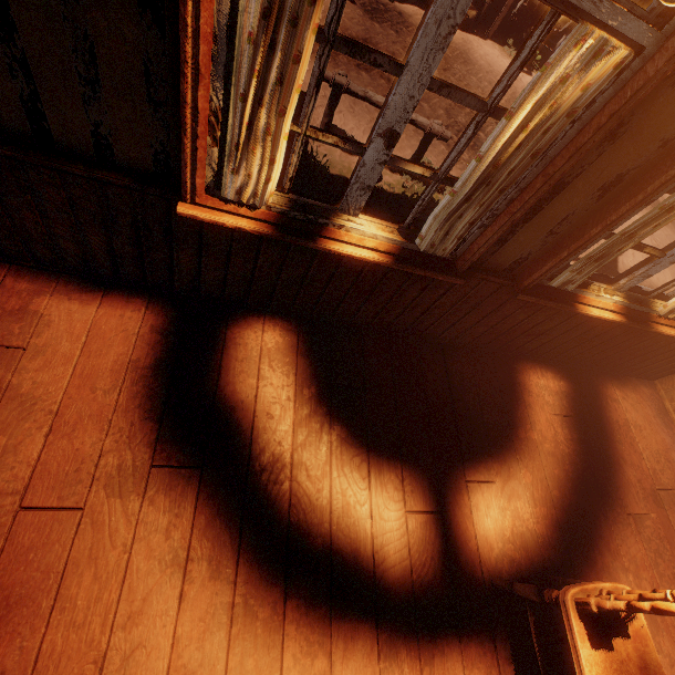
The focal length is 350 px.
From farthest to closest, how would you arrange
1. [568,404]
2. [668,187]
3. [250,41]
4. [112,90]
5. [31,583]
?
[568,404]
[668,187]
[31,583]
[112,90]
[250,41]

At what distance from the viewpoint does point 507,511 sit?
2.44 m

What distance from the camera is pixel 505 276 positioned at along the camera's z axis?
7.39 ft

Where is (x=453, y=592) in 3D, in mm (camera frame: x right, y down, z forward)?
(672, 1481, 2073)

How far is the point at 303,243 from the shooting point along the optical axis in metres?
1.82

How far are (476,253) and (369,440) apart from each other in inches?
52.3

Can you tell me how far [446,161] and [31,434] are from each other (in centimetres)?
237

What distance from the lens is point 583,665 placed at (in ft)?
5.30

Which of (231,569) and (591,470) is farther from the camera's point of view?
(591,470)

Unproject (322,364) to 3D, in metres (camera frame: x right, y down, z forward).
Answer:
(-0.10, 0.19, 2.48)

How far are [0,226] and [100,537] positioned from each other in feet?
5.35

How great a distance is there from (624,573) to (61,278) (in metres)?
4.25

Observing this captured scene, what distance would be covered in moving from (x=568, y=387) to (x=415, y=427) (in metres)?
1.75

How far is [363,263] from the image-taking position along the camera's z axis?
82.6 inches

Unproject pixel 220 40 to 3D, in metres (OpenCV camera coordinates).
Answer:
(-0.38, -0.96, 1.13)

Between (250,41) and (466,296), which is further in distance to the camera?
(466,296)

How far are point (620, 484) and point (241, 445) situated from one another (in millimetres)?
3062

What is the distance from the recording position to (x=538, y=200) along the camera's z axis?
5.78ft

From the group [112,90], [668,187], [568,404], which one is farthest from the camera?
[568,404]

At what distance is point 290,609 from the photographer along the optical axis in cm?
177

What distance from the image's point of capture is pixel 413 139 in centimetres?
648

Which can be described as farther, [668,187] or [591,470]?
[591,470]

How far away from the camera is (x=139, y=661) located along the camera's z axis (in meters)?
1.49
